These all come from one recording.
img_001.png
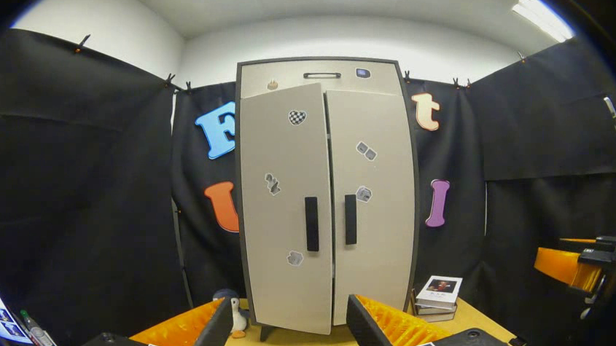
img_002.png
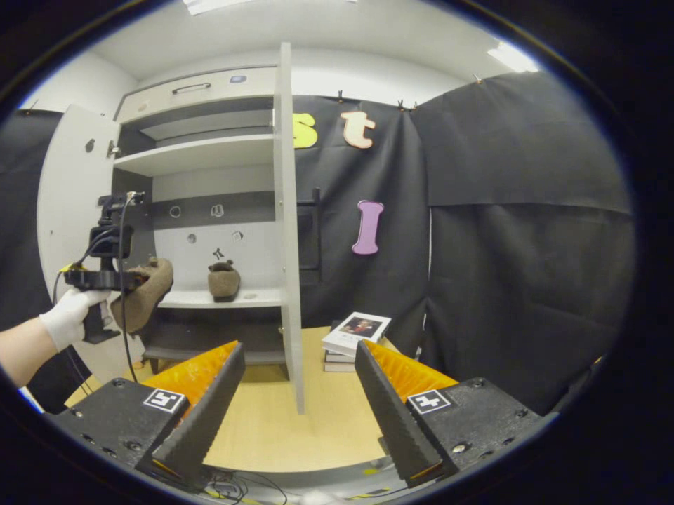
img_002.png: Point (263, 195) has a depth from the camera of seven hundred thirty-one millimetres.
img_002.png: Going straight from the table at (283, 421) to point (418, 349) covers one thousand one hundred fifty millimetres.
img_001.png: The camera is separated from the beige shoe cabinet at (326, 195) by four hundred ninety-nine millimetres.
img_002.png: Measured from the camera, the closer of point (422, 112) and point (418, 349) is point (422, 112).
